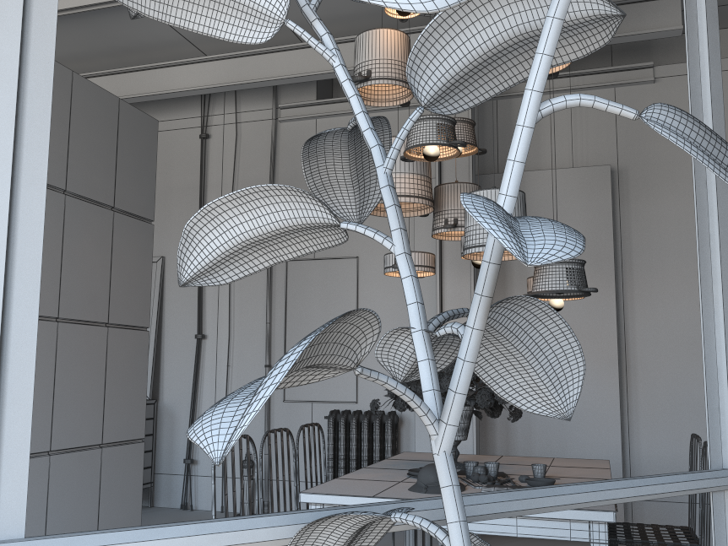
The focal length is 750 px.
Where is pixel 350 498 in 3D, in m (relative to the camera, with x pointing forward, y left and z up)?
(3.02, 0.05, -0.91)

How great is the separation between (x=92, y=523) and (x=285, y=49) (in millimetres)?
4193

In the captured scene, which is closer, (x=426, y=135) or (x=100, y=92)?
(x=426, y=135)

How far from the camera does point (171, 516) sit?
669 centimetres

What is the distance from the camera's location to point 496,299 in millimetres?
6305

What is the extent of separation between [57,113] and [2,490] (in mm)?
4747

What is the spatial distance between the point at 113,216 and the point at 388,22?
9.69 ft

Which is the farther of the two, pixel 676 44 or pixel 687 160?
pixel 676 44

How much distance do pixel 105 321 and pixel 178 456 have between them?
2.51 metres

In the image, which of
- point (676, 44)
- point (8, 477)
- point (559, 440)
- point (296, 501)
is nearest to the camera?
point (8, 477)

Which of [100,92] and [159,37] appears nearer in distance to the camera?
[100,92]

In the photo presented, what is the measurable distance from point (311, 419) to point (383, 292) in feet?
4.39

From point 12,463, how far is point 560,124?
6.49 meters

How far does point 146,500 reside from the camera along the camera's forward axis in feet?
23.7

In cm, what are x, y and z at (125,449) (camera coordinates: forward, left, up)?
(529, 170, -125)

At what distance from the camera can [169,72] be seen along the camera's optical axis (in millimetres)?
7021

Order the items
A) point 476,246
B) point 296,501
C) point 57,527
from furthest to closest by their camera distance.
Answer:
point 57,527, point 296,501, point 476,246

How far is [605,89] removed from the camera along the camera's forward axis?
6438 millimetres

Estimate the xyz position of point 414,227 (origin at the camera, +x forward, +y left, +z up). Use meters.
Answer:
(6.60, -0.44, 0.40)

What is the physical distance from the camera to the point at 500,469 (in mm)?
3911

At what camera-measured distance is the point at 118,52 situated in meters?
7.15

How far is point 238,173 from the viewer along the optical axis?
24.2ft

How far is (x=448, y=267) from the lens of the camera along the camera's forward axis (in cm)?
600
